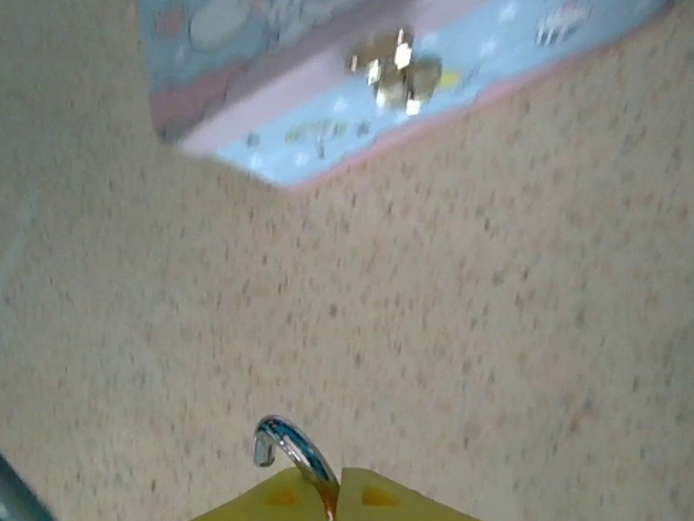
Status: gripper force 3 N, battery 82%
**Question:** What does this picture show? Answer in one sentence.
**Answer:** A yellow gripper holds a curved silver hook over a speckled surface, near a pastel box with a gold-coloured clasp.

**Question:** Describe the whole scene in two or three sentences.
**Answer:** A pastel blue and pink box with small printed designs and a gold-coloured metal clasp sits at the top of the view on a speckled beige surface. At the bottom, yellow gripper fingers hold a shiny silver metal hook. A dark, rounded edge of something shows in the lower left corner.

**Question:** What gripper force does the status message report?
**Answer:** 3 N

**Question:** Camera distance of the spot at (116, 180)? Use inches. Round it.
**Answer:** Around 13 inches

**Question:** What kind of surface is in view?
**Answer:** A speckled beige surface

**Question:** in the picture how much farther away the table @ (550, 315) is than the tin box @ (465, 19)
Use inches. Round it.
**Answer:** Around 1 inch

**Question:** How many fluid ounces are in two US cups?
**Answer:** 16 fluid ounces

